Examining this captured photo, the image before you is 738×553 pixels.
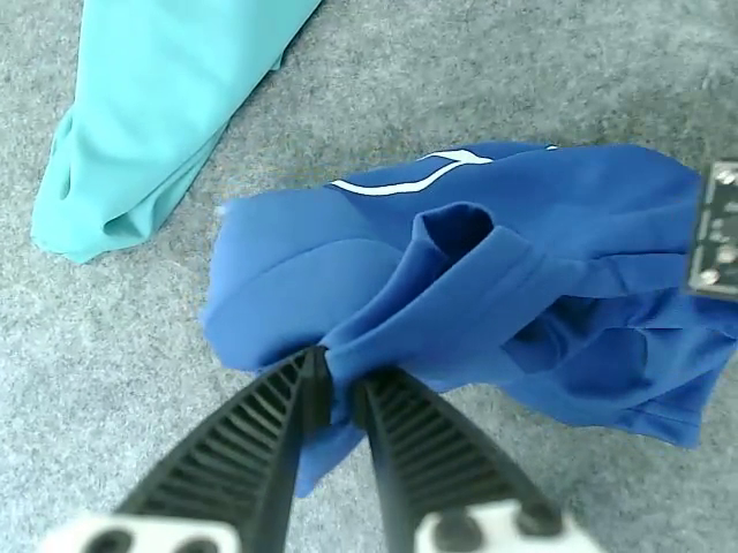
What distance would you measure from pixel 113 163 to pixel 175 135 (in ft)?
0.11

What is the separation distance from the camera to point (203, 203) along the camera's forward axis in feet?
0.98

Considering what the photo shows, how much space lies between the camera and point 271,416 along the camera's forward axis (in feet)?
0.34

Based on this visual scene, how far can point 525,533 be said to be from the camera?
2.91 inches

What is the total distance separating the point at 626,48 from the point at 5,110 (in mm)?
362

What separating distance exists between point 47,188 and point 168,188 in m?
0.06

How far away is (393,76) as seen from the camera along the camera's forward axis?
0.934 feet

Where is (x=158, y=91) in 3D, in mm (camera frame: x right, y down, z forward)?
(-103, -93, 259)

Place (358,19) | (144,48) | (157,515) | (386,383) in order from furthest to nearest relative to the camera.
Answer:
(358,19), (144,48), (386,383), (157,515)

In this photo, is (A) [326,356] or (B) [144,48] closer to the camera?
(A) [326,356]

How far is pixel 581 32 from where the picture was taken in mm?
270

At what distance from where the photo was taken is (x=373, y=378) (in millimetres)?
123

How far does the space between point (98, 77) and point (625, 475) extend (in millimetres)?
327

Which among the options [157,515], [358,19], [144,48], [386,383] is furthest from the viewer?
[358,19]

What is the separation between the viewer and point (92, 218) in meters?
0.25

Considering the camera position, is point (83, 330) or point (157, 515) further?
point (83, 330)

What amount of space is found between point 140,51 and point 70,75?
0.09 m

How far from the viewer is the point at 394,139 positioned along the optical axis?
283 millimetres

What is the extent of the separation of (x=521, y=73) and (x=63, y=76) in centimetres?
26.9

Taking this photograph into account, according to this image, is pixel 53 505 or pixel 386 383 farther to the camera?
pixel 53 505

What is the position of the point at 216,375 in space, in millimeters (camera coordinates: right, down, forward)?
(-85, 54, 294)

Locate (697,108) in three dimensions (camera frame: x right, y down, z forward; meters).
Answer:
(0.165, -0.085, 0.260)

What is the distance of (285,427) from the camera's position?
100mm
